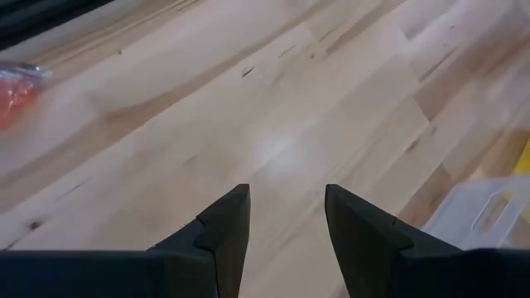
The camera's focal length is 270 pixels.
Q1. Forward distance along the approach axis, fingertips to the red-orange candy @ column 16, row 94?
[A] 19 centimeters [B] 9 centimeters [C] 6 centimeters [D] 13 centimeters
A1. B

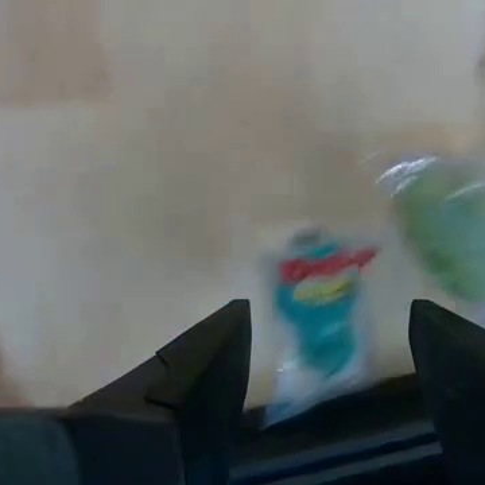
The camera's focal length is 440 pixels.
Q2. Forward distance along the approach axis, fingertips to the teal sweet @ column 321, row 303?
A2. 3 centimeters

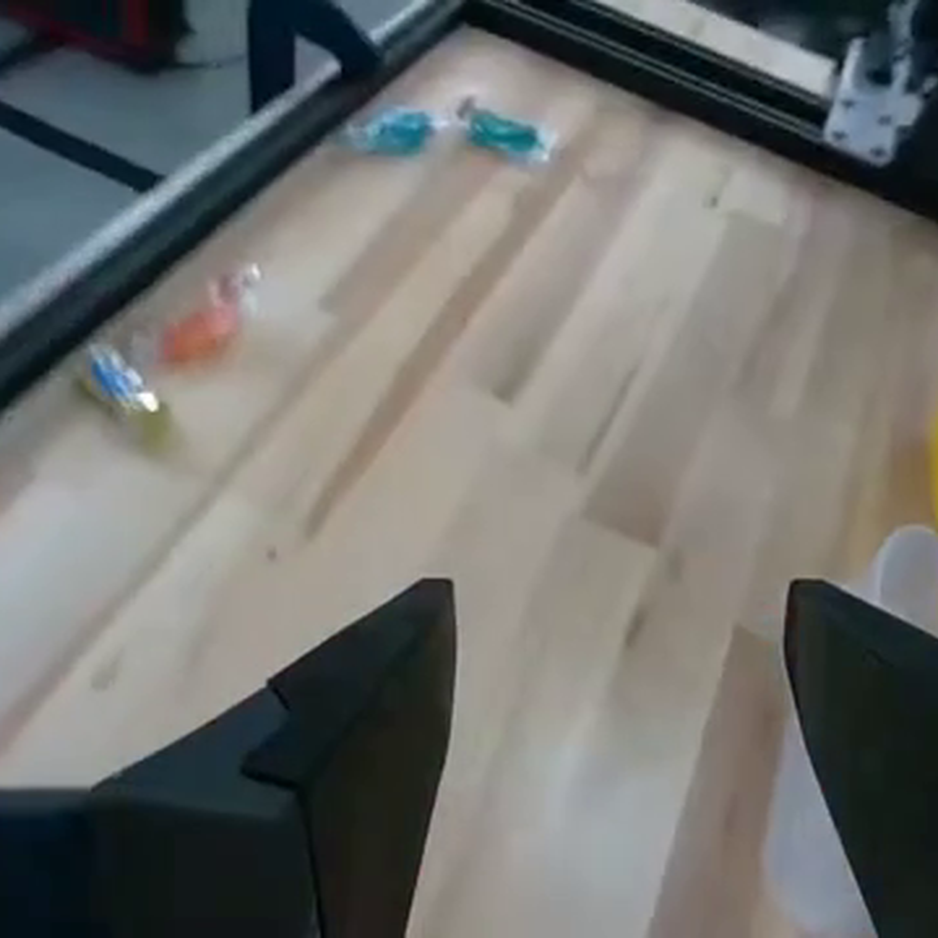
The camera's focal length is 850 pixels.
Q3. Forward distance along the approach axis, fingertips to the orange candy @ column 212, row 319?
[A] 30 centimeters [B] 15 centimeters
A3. A

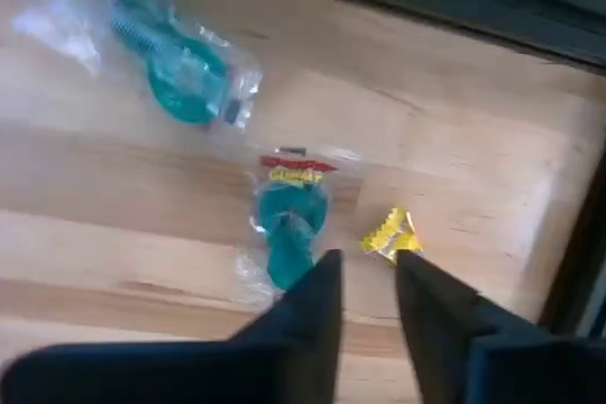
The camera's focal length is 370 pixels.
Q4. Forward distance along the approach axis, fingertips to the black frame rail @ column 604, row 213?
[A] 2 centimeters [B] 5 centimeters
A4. B

